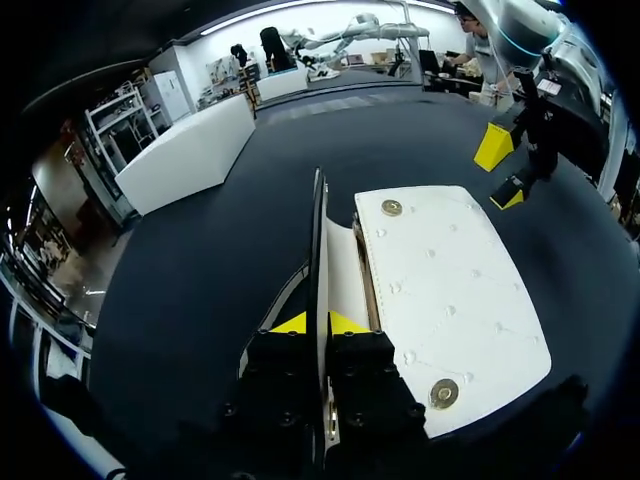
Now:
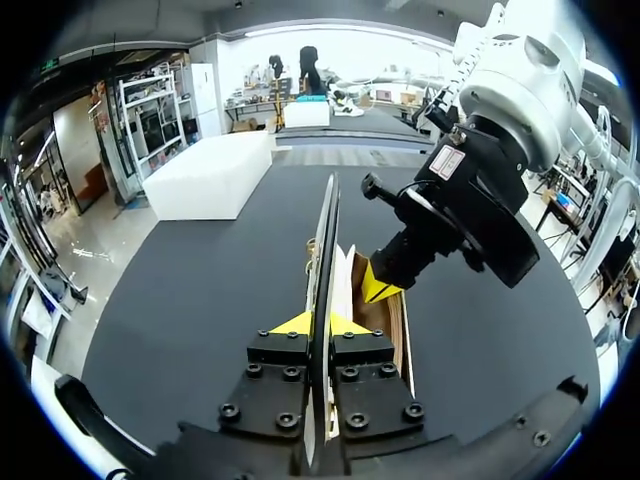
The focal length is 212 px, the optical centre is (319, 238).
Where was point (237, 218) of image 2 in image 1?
[225, 182]
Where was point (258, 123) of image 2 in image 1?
hidden
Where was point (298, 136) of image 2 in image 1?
[277, 103]
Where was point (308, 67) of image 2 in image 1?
[272, 47]
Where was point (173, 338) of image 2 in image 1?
[163, 343]
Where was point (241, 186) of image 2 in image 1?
[223, 146]
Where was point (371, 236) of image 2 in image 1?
[390, 159]
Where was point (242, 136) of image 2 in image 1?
[216, 106]
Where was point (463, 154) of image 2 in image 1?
moved
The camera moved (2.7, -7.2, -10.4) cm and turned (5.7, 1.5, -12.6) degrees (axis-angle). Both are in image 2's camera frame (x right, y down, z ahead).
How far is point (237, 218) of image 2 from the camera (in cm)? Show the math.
Same point in image 1: (225, 182)
Lens distortion: too large to triangulate
Depth by eye ≈ 53.6 cm
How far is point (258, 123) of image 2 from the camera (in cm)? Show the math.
Same point in image 1: hidden, so can't triangulate
Depth by eye ≈ 433.4 cm
